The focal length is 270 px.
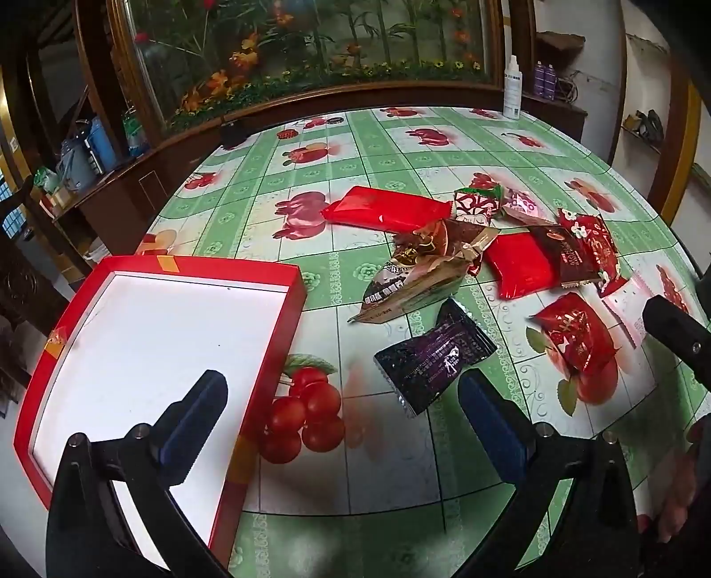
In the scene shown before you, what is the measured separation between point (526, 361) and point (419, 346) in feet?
0.24

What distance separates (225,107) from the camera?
0.99 metres

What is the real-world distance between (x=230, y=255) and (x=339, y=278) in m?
0.12

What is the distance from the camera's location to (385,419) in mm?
137

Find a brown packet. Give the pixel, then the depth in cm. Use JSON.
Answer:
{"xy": [418, 276], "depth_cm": 14.9}

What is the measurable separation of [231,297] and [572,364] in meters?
0.25

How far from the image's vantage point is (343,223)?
25.4 cm

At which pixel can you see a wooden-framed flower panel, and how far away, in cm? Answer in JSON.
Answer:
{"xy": [289, 58], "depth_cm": 89.7}

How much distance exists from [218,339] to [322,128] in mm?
482

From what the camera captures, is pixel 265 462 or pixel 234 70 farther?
pixel 234 70

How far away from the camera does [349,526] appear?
100 mm

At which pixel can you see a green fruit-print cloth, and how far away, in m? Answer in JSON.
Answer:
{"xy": [400, 147], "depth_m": 0.366}

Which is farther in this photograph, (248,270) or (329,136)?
(329,136)

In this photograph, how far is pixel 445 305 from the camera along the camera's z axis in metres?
0.16

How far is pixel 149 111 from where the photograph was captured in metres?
0.88

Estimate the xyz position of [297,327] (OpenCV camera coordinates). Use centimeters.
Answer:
(-3.1, 2.4, 18.5)

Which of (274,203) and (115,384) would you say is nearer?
(115,384)

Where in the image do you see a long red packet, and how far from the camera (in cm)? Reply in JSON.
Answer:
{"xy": [387, 209], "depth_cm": 23.6}

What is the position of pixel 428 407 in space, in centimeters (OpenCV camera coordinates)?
(4.8, 6.4, 13.7)

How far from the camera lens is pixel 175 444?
2.49 inches

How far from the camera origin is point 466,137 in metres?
0.38

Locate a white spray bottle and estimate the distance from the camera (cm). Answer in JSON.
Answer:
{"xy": [512, 89], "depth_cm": 41.9}

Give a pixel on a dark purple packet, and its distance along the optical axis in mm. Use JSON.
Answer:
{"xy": [436, 356], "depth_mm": 145}
